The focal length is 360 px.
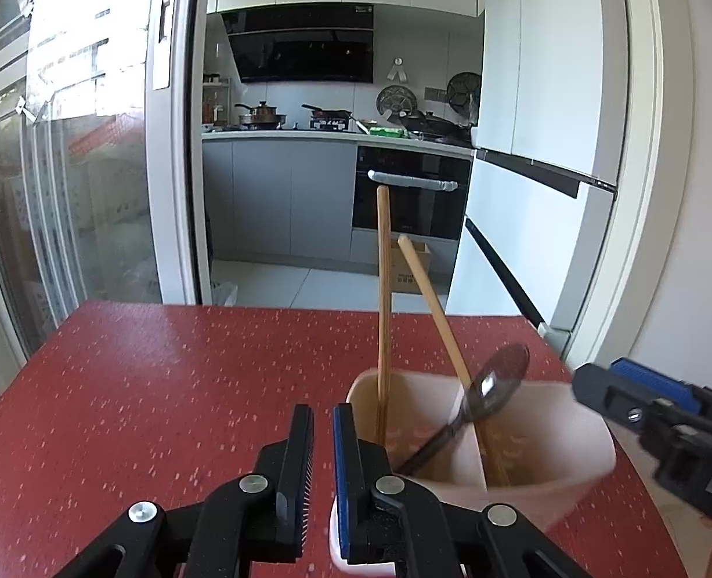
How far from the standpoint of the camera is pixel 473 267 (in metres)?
1.217

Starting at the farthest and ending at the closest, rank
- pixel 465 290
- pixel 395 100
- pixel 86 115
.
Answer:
1. pixel 395 100
2. pixel 465 290
3. pixel 86 115

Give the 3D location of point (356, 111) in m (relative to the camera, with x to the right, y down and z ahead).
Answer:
(0.023, -1.163, 2.144)

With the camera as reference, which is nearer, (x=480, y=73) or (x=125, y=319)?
(x=125, y=319)

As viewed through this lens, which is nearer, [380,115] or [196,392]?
[196,392]

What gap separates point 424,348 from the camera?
0.469 metres

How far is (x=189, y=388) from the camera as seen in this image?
351 millimetres

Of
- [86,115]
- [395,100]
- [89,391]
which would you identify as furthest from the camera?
[395,100]

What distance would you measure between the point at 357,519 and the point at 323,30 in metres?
2.350

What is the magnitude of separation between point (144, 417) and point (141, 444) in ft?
0.123

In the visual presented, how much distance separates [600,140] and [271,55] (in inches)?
85.25

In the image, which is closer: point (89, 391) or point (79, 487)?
point (79, 487)

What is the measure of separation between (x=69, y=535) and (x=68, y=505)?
31 mm

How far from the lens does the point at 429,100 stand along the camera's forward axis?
2068mm

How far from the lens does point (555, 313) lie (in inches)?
23.19

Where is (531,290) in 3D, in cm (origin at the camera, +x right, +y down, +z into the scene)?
(37.7, -0.4, 70.5)

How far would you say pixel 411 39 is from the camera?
1.884 m

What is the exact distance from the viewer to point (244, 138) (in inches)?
70.39

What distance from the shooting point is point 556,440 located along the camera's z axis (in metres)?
0.196

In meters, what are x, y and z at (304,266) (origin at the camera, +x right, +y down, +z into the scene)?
(-0.303, -0.135, 2.104)

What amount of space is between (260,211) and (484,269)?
135.5 cm

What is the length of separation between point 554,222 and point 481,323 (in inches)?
10.79

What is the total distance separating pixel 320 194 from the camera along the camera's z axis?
1.901m
